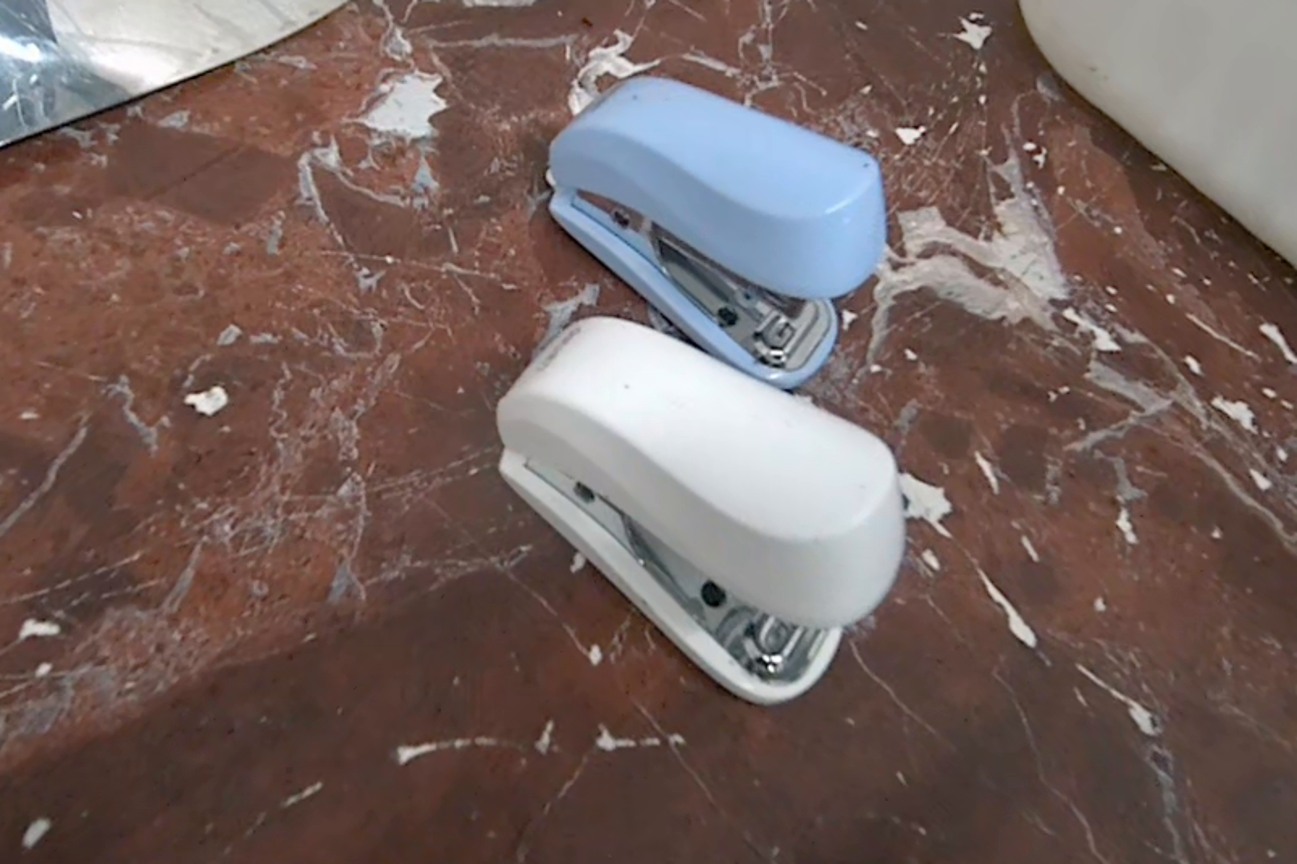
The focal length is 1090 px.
Edge to edge, the small white stapler seen at column 732, row 498 spans 4.0 centimeters.
Taking depth into account, the small blue stapler seen at column 722, row 202 and the small white stapler seen at column 732, row 498 are 5.7 centimeters apart.
In the real world, the longest dimension of the small white stapler seen at column 732, row 498 is about 5.7 centimeters.
Between the small white stapler seen at column 732, row 498 and the small blue stapler seen at column 722, row 202, the object deeper in the scene is the small blue stapler.
